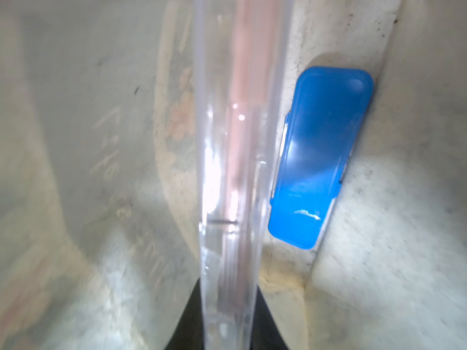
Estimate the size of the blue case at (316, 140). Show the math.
Real size ≈ 14.6 cm
Opposite edges: (283, 240), (341, 68)
Size in pixels = √((341 − 283)² + (240 − 68)²) = 182 px
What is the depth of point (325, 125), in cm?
14.9
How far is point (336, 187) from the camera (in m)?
0.163
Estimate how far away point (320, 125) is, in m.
0.150
